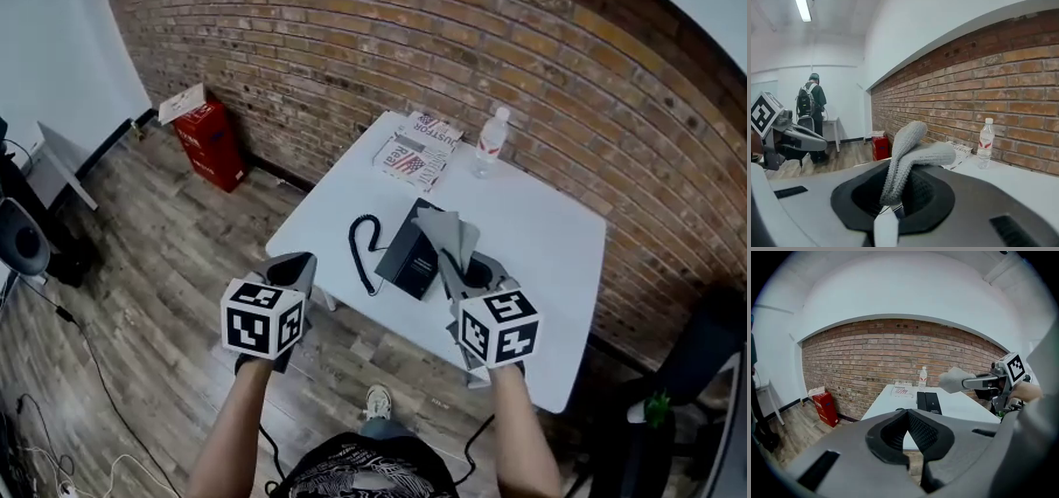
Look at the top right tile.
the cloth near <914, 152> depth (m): 0.10
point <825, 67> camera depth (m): 1.91
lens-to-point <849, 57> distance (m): 2.16
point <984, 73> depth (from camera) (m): 0.41
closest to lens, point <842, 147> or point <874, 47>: point <874, 47>
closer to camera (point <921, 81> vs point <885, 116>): point <921, 81>
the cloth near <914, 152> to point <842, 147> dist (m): 2.78
